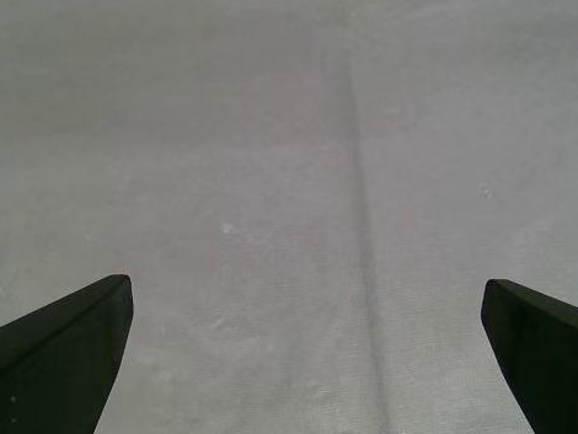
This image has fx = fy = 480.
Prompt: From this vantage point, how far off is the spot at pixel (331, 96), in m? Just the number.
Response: 0.253

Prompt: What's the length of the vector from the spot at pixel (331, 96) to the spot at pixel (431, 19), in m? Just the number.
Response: 0.070

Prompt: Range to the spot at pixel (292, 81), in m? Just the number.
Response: 0.253

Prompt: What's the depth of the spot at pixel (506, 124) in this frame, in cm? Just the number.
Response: 25.7

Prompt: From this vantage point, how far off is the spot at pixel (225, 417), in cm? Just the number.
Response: 24.5

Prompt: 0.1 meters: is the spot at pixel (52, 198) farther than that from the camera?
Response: yes

